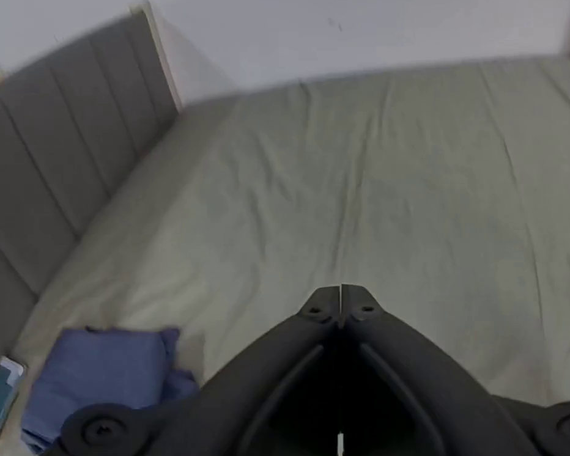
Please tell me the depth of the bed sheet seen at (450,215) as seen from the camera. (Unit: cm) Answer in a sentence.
The estimated depth of the bed sheet seen at (450,215) from the camera is 48.4 centimeters.
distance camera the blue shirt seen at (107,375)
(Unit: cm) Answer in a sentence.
Seen from the camera, the blue shirt seen at (107,375) lies at a depth of 41.3 centimeters.
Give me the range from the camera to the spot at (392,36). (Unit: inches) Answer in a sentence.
The z-distance from the camera to the spot at (392,36) is 35.6 inches.
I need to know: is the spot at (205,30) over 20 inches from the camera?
Yep.
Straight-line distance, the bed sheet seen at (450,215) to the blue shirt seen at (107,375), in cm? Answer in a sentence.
In the real scene, the bed sheet seen at (450,215) and the blue shirt seen at (107,375) are separated by 53.4 centimeters, point to point.
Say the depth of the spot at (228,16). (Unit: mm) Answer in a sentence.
From where the picture was taken, the spot at (228,16) is about 928 millimeters away.
